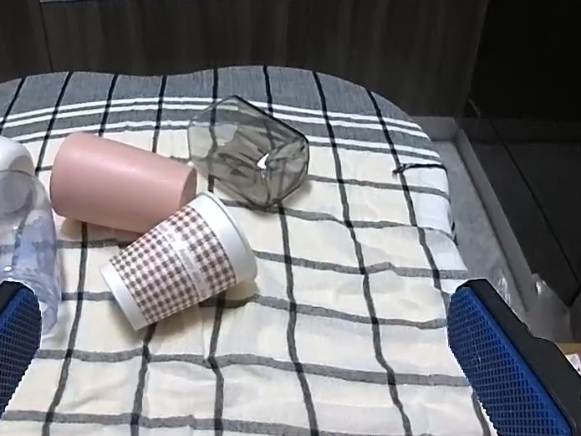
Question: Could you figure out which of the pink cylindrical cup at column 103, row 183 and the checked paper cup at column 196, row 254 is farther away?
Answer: The pink cylindrical cup

